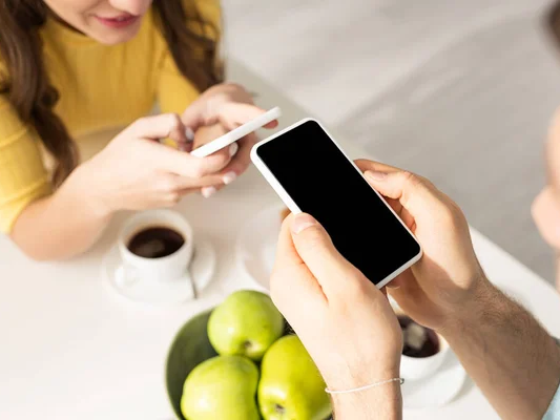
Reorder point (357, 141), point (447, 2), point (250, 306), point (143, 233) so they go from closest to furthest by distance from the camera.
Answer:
point (250, 306), point (143, 233), point (357, 141), point (447, 2)

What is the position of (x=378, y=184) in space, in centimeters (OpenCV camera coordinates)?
(11, -3, 66)

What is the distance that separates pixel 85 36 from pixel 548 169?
0.78 m

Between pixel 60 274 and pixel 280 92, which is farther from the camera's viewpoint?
pixel 280 92

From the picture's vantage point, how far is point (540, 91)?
2.00 m

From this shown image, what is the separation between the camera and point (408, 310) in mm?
711

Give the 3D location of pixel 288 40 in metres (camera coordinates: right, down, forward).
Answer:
(0.03, -0.61, 2.14)

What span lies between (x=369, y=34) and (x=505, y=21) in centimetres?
55

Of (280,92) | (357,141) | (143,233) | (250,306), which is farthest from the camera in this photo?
(357,141)

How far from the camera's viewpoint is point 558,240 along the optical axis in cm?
45

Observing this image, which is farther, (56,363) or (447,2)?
(447,2)

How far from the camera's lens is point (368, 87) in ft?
6.58

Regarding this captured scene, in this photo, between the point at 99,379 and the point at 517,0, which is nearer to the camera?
the point at 99,379

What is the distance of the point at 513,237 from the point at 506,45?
88 centimetres

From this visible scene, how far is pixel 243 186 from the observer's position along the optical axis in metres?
0.96

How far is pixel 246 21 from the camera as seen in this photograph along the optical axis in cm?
219

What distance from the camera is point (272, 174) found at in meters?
0.61

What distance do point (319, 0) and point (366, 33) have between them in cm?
25

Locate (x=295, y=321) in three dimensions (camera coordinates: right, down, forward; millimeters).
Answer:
(15, 105, 555)

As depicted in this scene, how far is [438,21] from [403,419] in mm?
1859

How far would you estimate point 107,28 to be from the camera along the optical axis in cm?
89

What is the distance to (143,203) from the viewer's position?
82 centimetres

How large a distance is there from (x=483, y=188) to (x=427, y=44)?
0.68 meters
